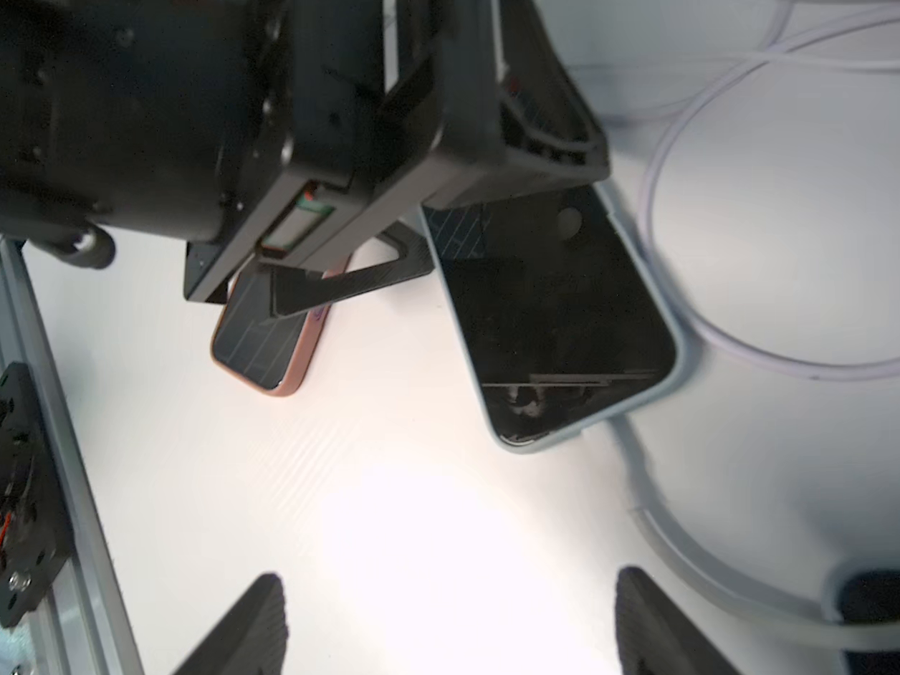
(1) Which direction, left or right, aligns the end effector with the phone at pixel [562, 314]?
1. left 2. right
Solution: 2.
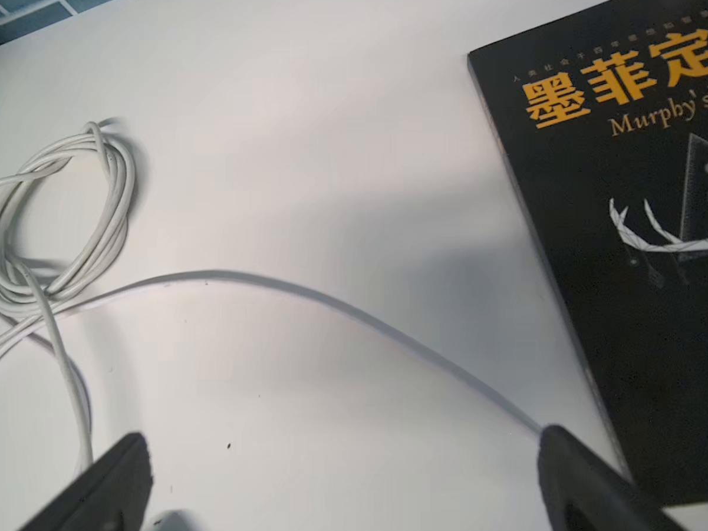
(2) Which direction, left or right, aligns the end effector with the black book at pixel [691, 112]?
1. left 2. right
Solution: 2.
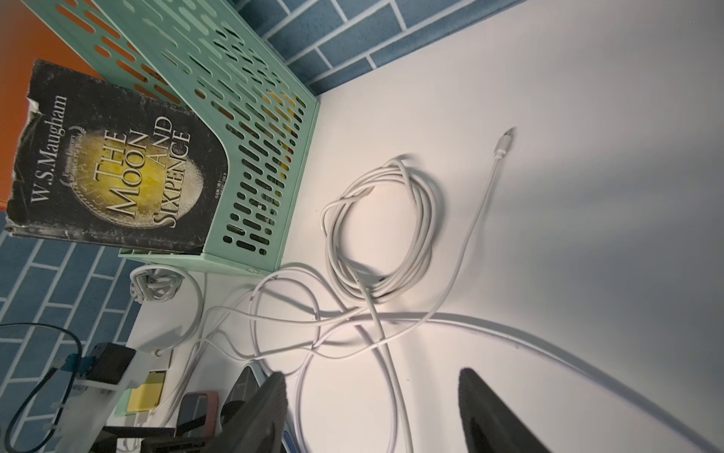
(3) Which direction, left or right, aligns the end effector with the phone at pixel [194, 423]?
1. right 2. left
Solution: 2.
